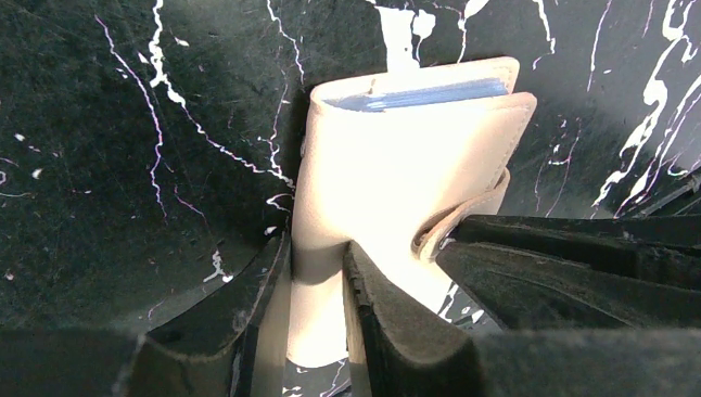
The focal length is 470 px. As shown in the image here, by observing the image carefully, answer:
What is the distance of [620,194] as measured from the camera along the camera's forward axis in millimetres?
287

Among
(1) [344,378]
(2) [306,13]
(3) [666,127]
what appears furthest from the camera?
(3) [666,127]

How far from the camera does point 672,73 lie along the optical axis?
22.6 cm

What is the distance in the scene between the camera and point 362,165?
5.01 inches

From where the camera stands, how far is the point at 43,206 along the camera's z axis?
0.099 m

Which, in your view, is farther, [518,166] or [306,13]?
[518,166]

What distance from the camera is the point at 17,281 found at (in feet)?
0.349

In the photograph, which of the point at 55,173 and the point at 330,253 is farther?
the point at 330,253

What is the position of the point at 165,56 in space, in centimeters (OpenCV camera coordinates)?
(-3.8, -2.9, 9.4)

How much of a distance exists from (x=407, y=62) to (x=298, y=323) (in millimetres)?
93

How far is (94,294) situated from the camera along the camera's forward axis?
12.1cm

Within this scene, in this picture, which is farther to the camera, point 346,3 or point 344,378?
point 344,378

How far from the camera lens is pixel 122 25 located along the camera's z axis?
0.282 ft

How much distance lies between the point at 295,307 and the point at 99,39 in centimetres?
10.4

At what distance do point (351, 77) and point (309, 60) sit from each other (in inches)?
0.57

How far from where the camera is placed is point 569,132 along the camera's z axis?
0.679ft

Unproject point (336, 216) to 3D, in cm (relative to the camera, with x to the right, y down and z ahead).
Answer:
(-0.4, 0.5, 13.6)

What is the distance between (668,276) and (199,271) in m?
0.128

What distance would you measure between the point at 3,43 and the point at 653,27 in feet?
0.717

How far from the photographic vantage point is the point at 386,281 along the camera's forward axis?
106mm

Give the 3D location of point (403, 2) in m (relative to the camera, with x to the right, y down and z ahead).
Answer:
(0.013, -0.050, 0.118)

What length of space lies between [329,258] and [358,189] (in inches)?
1.06

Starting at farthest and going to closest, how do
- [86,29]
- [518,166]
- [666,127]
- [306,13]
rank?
[666,127] > [518,166] > [306,13] > [86,29]
